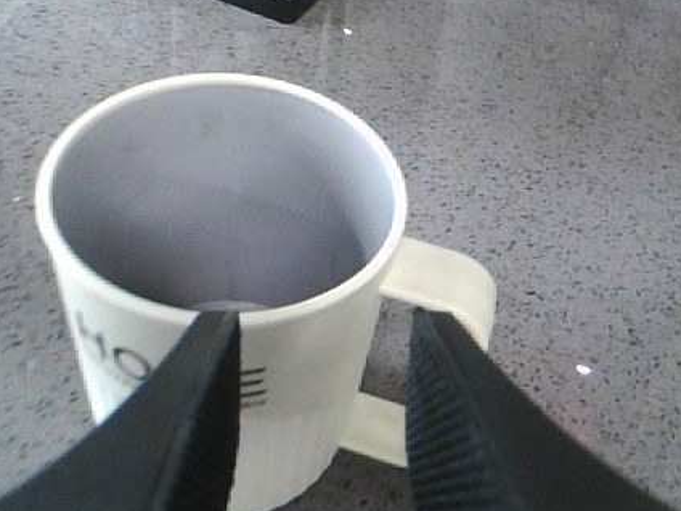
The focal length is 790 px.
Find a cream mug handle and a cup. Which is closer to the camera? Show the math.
Cream mug handle: pixel (432, 277), depth ≈ 18.1 cm
Cup: pixel (222, 192), depth ≈ 23.1 cm
Comparison: 18.1 < 23.1
Closer to the camera: cream mug handle
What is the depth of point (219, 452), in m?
0.097
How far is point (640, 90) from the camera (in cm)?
39.1
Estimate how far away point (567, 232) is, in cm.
31.7
